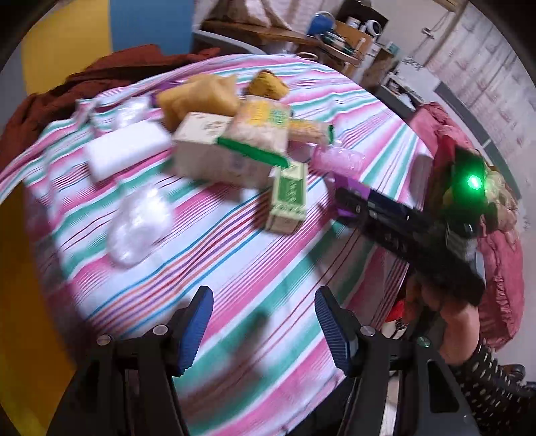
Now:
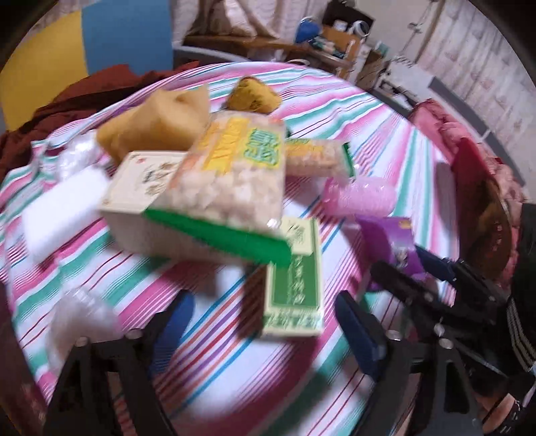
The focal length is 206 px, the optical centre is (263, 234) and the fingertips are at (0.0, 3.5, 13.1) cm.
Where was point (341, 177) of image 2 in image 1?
[324, 144]
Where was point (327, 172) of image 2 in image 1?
[315, 140]
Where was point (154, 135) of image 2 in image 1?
[208, 104]
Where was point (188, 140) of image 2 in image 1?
[229, 109]
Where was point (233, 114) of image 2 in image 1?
[259, 98]
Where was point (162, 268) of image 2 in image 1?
[204, 186]
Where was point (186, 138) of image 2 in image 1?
[227, 108]
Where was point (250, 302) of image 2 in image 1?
[261, 208]
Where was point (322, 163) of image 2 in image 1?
[312, 134]
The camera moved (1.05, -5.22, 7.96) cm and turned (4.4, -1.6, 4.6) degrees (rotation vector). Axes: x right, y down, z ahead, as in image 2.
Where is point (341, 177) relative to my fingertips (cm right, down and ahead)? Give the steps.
In image 1: (324, 144)
Lens distortion: too large to triangulate
Estimated depth ≈ 14.8 cm
Right of the camera ≈ 6.1 cm
Down from the camera ≈ -4.4 cm
From the fingertips = (right, down, depth) - fingertips = (6.1, -4.4, 14.8) - (0.0, 3.5, 13.1) = (6.1, -7.9, 1.7) cm
Between the fingers? no
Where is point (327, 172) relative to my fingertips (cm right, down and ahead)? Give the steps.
In image 1: (315, 140)
Lens distortion: too large to triangulate
Estimated depth ≈ 15.1 cm
Right of the camera ≈ 5.0 cm
Down from the camera ≈ -4.9 cm
From the fingertips = (right, down, depth) - fingertips = (5.0, -4.9, 15.1) - (0.0, 3.5, 13.1) = (5.0, -8.4, 2.0) cm
Between the fingers? no
